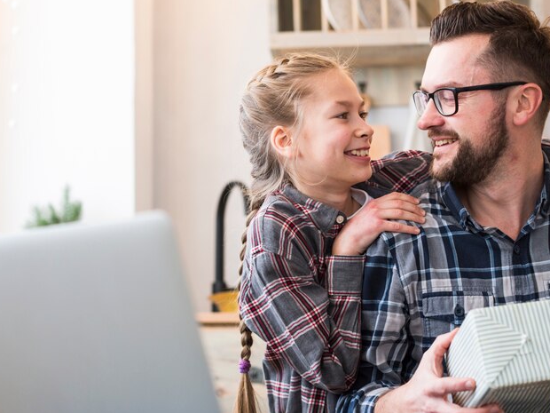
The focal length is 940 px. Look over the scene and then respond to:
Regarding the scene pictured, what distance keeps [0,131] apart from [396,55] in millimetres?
1345

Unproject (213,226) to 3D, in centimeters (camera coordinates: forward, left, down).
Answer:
(330, 22, 7)

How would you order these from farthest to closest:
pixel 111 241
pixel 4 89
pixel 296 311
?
pixel 4 89
pixel 296 311
pixel 111 241

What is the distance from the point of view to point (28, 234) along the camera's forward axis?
0.71 metres

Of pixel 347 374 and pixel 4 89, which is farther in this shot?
pixel 4 89

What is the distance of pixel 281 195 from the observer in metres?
1.66

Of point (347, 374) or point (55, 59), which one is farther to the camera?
point (55, 59)

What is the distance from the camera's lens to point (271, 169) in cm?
182

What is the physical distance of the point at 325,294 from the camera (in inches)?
57.8

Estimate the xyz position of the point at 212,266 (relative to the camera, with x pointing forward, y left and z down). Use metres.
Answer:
(3.30, 0.22, 0.21)

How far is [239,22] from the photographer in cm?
341

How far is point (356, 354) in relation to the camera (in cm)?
144

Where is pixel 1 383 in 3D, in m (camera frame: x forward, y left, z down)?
(0.78, 0.23, 0.15)

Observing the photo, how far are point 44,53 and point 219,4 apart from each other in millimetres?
670

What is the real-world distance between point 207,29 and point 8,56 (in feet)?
2.34

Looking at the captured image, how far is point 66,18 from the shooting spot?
3.16 meters

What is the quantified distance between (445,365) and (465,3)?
2.62 ft

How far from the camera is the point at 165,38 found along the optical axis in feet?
11.2

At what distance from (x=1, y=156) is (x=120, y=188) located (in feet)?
1.33

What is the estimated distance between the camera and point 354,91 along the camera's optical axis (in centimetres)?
179

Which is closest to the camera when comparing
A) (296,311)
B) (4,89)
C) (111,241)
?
(111,241)

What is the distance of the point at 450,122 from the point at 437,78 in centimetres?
9
